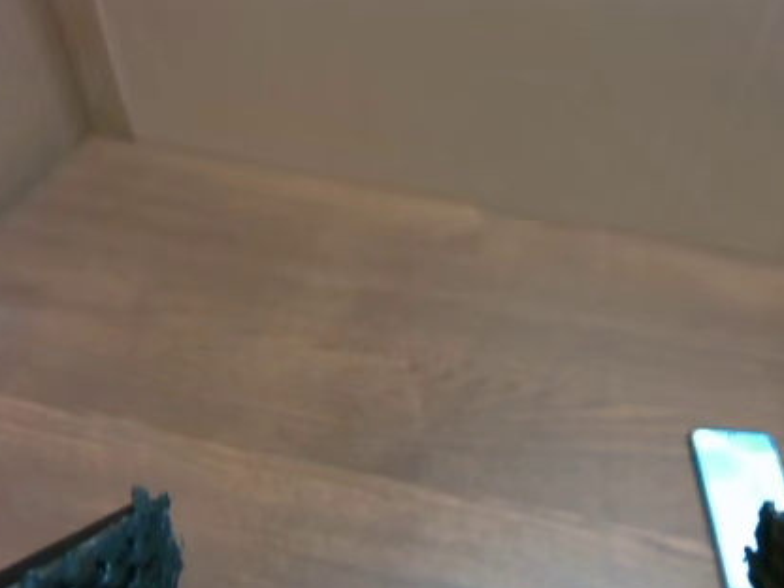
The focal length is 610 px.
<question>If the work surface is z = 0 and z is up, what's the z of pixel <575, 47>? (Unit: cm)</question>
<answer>19.9 centimetres.</answer>
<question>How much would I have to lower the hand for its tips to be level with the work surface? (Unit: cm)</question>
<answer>36.4 centimetres.</answer>
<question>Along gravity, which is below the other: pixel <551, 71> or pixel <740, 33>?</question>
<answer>Pixel <551, 71>.</answer>
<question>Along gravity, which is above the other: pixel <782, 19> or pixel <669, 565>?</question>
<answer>Pixel <782, 19>.</answer>
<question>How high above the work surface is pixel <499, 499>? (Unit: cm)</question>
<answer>0.0 centimetres.</answer>
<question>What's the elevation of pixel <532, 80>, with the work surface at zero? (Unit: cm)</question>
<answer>15.9 centimetres.</answer>
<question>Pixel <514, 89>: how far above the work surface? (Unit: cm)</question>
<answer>14.6 centimetres.</answer>
